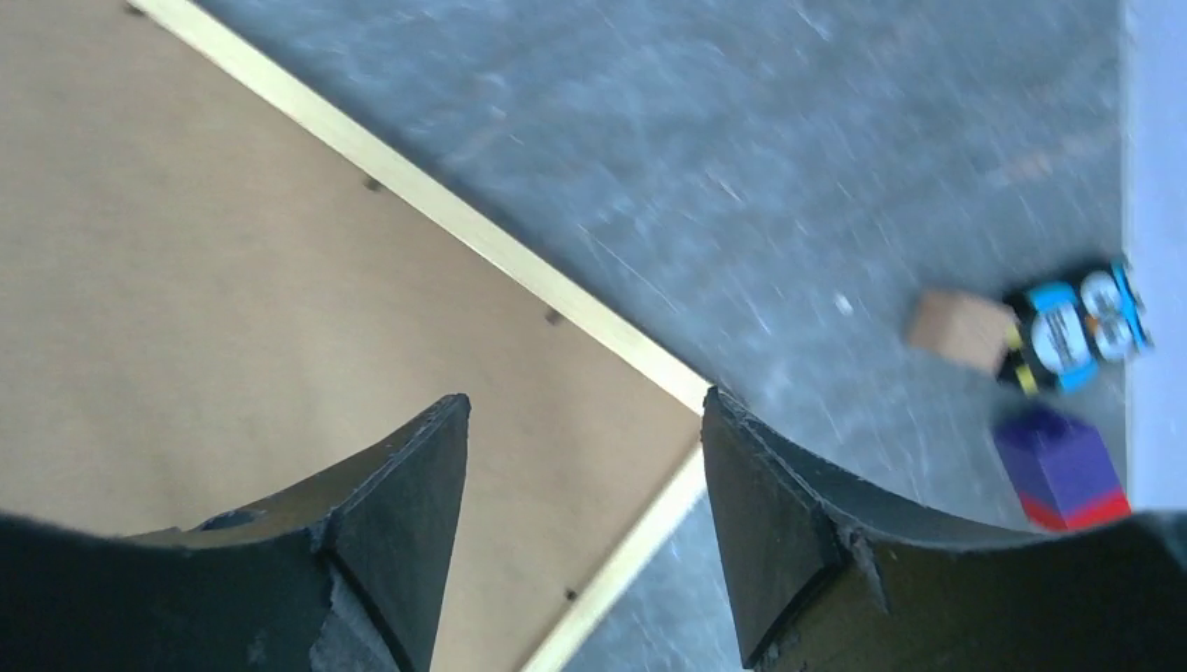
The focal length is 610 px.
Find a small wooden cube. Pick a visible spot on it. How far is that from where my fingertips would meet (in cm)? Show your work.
Where the fingertips would meet: pixel (584, 406), depth ≈ 15.0 cm
Small wooden cube: pixel (966, 325), depth ≈ 27.8 cm
Forward = object depth - fingertip depth = 27.8 - 15.0 = 12.8 cm
Right of the fingertips ≈ 17.6 cm
Down from the fingertips ≈ -2.3 cm
Total distance = sqrt(forward^2 + right^2 + down^2) = sqrt(12.8^2 + 17.6^2 + (-2.3)^2) = 21.9 cm
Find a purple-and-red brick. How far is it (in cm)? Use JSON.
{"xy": [1053, 451], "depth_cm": 28.7}
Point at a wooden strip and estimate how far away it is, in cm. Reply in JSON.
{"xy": [258, 73], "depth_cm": 27.3}
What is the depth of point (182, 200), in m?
0.28
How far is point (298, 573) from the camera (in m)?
0.06
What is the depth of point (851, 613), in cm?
6.5
